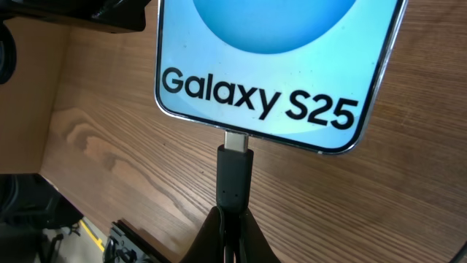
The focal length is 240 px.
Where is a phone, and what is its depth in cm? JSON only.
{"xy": [271, 65], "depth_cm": 6.9}
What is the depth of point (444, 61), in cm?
25.8
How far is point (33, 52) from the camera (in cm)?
61.5
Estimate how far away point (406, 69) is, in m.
0.275
